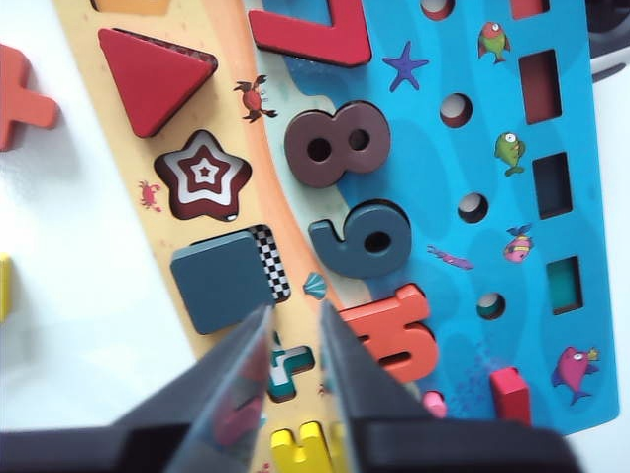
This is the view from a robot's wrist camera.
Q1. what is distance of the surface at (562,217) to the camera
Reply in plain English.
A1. The surface at (562,217) is at a depth of 192 mm.

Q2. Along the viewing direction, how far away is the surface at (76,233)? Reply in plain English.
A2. The camera sees the surface at (76,233) at a depth of 178 mm.

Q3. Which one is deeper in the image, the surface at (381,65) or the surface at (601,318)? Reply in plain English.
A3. Of the surface at (601,318) and the surface at (381,65), the camera is farther from the surface at (601,318).

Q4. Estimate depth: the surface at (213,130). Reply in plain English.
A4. The camera sees the surface at (213,130) at a depth of 172 mm.

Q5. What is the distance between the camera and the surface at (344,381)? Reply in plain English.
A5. From the lens, the surface at (344,381) is about 78 mm away.

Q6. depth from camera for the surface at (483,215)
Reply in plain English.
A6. The surface at (483,215) sits 188 mm from the camera.

